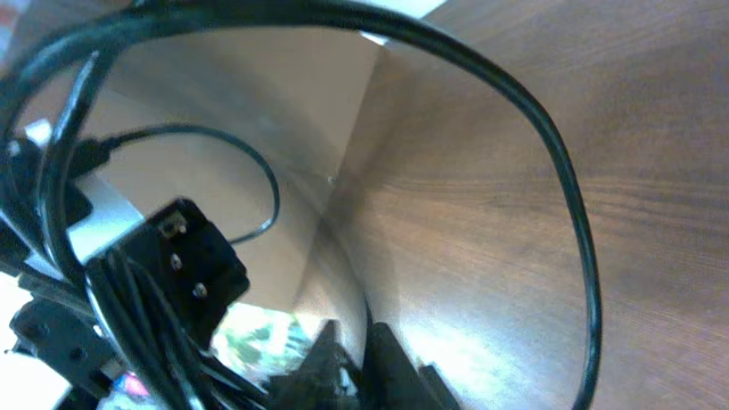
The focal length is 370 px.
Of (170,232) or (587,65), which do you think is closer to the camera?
(170,232)

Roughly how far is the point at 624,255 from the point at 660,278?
32 mm

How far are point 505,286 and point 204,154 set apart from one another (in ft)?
2.583

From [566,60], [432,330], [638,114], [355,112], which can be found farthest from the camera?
[355,112]

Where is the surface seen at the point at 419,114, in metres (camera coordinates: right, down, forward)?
(0.114, -0.176, 0.723)

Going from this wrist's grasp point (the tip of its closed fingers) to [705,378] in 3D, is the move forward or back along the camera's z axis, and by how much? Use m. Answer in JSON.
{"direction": "forward", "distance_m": 0.147}

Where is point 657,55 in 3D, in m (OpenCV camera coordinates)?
(0.273, -0.137, 0.337)

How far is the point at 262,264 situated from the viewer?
39.61 inches

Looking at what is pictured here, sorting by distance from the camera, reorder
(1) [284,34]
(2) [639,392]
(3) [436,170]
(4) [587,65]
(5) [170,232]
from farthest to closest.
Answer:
(1) [284,34] → (3) [436,170] → (4) [587,65] → (2) [639,392] → (5) [170,232]

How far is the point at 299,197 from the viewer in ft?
3.366

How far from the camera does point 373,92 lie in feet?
3.332

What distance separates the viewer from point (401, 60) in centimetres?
89.7

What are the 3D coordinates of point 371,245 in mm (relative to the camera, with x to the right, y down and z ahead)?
(21, 81, 735)

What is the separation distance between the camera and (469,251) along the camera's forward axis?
1.572 feet

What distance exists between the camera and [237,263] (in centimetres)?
23.1

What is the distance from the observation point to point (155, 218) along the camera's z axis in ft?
0.691

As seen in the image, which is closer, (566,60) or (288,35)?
(566,60)

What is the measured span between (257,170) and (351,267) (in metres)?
0.388

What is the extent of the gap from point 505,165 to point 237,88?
2.389 feet

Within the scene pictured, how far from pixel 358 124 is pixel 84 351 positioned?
0.913 meters

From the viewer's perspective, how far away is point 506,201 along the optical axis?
0.449 meters

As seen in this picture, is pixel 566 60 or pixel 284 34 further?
pixel 284 34

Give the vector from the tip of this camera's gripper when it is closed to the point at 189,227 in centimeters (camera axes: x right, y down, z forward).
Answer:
(-10.2, -2.1, 12.4)

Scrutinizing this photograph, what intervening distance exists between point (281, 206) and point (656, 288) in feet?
2.812

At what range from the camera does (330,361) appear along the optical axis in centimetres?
7.0

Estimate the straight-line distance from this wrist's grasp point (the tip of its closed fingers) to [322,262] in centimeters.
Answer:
86.8

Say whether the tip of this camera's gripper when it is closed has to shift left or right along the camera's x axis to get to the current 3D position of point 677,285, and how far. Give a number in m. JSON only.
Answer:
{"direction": "right", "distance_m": 0.233}
